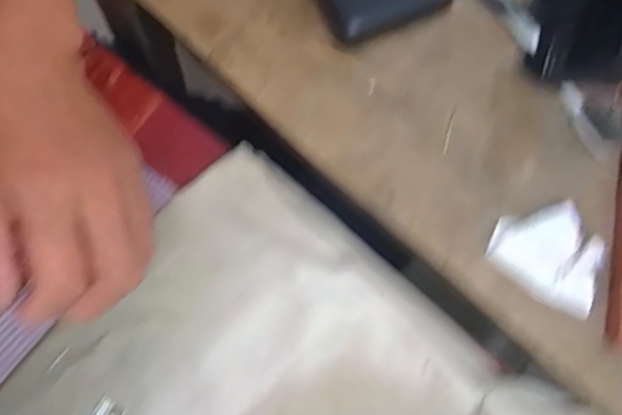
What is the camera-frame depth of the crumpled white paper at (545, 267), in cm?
26.7
